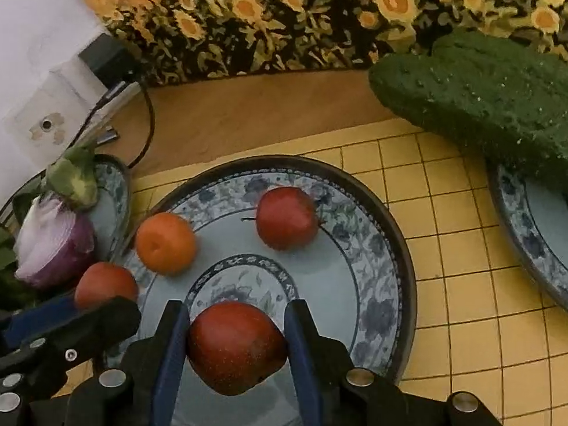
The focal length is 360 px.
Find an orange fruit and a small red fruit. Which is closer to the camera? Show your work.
Orange fruit: pixel (165, 238), depth ≈ 18.7 cm
Small red fruit: pixel (288, 220), depth ≈ 16.1 cm
Depths: 16.1 < 18.7
Closer: small red fruit
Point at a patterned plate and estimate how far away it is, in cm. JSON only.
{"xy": [355, 278], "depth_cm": 15.6}
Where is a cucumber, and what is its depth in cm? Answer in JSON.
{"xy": [535, 112], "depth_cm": 10.4}
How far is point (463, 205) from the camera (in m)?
0.15
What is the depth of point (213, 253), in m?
0.20
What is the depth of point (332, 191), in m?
0.18
